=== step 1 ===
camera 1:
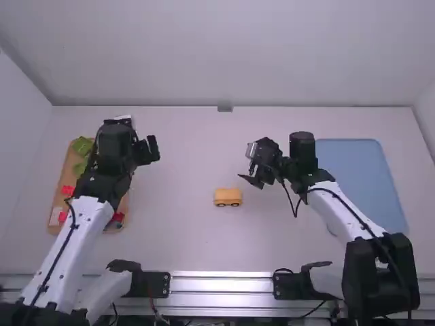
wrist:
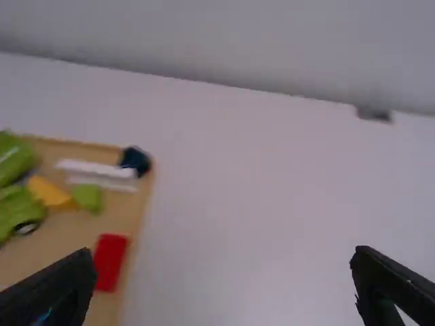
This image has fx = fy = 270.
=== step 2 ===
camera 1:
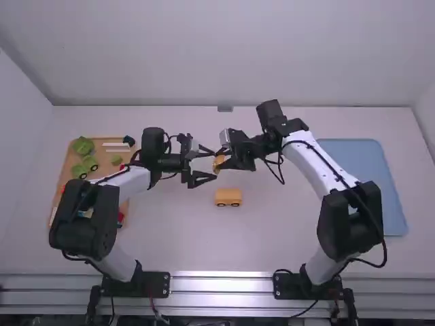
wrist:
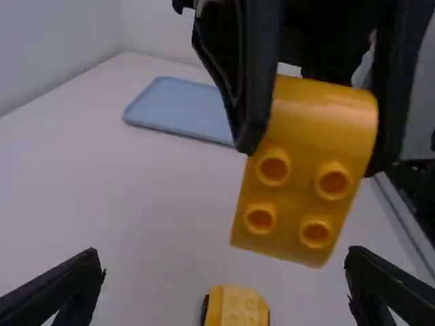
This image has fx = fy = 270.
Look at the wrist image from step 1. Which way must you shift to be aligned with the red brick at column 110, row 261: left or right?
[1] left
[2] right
[1] left
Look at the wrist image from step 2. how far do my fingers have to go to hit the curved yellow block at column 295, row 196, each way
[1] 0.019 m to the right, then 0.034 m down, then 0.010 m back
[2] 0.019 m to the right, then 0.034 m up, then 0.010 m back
[2] 0.019 m to the right, then 0.034 m up, then 0.010 m back
